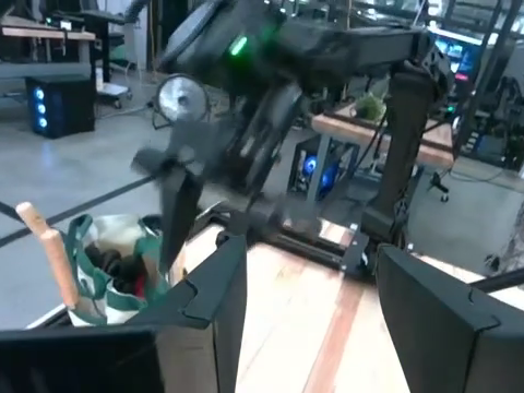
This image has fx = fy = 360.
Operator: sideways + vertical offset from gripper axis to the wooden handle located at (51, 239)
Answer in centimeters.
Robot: left by 25.2 centimeters, down by 10.2 centimeters
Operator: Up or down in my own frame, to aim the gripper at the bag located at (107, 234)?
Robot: down
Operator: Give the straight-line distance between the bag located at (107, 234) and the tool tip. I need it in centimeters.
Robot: 44.6 centimeters
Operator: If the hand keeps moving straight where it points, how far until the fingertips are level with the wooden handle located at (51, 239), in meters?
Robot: 0.219 meters
